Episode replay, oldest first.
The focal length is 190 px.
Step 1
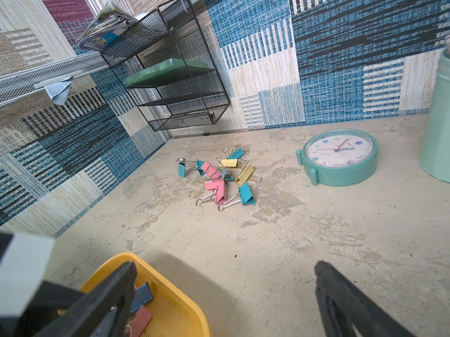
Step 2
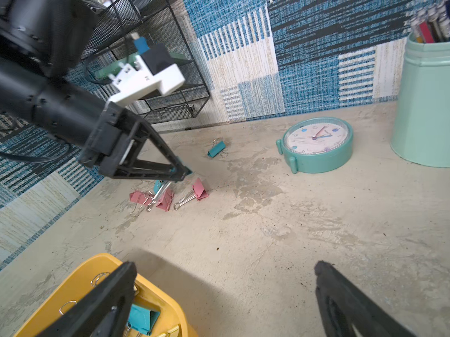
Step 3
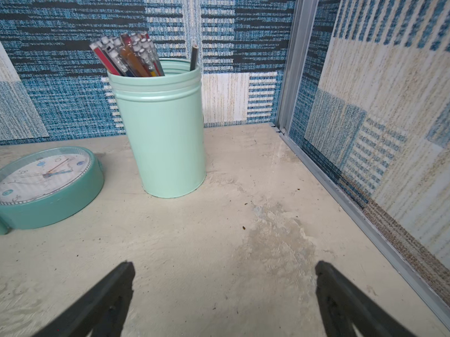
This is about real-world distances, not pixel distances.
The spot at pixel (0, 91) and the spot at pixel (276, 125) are 60.6cm apart.
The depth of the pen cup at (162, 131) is 22.5cm.
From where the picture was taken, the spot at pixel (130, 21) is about 36.2cm away.
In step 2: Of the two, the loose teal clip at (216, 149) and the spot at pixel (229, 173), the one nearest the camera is the spot at pixel (229, 173).
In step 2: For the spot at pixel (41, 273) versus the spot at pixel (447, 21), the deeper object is the spot at pixel (41, 273).
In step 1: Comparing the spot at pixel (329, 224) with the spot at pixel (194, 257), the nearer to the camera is the spot at pixel (329, 224).
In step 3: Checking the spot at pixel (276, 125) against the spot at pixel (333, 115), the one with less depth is the spot at pixel (333, 115).
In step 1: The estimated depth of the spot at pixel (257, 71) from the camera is 56.6cm.
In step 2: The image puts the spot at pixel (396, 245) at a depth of 22.4cm.
